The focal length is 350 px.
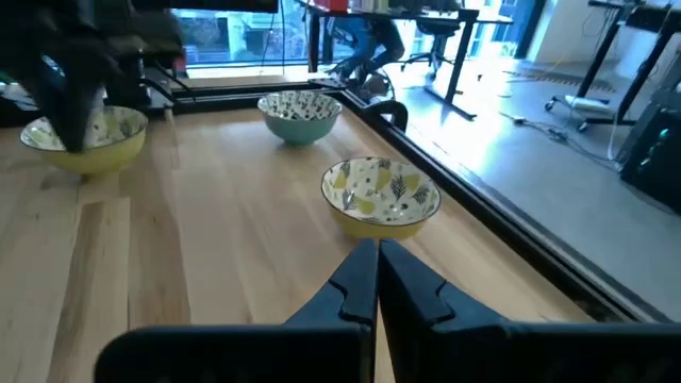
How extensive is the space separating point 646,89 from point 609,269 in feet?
7.898

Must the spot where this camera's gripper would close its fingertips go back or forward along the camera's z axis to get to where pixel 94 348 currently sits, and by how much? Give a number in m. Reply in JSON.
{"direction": "forward", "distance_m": 0.134}

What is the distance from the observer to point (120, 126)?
44.5cm

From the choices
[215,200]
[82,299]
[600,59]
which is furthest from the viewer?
[600,59]

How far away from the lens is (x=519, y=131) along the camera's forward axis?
285.1 centimetres

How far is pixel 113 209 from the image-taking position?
0.364 m

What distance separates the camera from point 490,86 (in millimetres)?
3710

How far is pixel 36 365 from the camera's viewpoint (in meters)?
0.230

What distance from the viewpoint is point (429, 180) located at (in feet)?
1.217

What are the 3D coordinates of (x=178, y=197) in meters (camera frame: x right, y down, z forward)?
(-0.191, 0.003, 0.390)

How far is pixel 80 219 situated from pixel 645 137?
290.7cm

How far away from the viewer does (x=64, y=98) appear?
0.253 metres

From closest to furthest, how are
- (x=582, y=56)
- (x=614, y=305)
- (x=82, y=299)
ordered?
(x=82, y=299) → (x=614, y=305) → (x=582, y=56)

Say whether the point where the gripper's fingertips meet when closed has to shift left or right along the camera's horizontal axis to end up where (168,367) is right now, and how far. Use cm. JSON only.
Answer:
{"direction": "left", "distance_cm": 2.9}

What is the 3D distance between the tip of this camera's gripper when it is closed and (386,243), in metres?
0.010

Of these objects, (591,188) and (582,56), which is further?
(582,56)

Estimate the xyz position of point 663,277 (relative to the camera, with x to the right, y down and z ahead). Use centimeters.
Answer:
(145.8, 37.9, 158.2)

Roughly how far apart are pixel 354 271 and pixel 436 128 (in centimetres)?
282.9

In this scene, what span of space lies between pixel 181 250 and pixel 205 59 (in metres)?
3.275

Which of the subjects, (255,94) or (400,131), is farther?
(255,94)

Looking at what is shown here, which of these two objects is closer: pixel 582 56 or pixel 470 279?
pixel 470 279

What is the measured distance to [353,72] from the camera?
3163mm

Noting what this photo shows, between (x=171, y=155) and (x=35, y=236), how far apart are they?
6.95 inches

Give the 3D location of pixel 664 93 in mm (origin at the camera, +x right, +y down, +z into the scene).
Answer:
(2026, -649, 2193)

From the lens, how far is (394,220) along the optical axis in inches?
14.90

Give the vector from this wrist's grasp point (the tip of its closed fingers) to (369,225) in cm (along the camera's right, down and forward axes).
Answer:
(1.0, 0.8, 19.7)

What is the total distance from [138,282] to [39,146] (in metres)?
0.217
